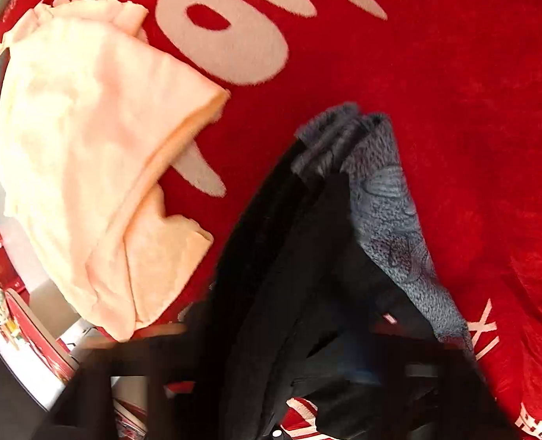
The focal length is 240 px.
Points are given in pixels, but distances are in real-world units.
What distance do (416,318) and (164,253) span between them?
21.9cm

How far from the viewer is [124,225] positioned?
0.562ft

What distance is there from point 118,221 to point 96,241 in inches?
1.65

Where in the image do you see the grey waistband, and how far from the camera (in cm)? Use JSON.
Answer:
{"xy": [391, 221], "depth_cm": 14.5}

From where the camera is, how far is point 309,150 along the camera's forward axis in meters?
0.141

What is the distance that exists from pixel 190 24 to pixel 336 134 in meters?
0.143

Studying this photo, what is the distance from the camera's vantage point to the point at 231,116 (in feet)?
0.505

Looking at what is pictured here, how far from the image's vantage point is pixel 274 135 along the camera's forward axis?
15.7cm

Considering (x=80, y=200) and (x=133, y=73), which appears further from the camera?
(x=80, y=200)

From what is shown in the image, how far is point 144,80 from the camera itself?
0.139m

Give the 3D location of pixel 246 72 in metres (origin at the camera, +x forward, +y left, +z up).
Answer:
(0.144, 0.018, 0.101)

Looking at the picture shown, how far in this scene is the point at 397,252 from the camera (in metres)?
0.149

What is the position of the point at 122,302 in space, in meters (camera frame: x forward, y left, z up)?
(0.199, 0.149, -0.082)

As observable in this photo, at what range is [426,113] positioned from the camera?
0.133 meters

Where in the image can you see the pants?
[301,268]

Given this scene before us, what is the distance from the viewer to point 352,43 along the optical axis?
0.423 feet

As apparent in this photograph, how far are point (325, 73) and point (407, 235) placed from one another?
0.125 meters

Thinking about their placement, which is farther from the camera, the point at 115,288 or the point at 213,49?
the point at 115,288

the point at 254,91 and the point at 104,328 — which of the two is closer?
the point at 254,91
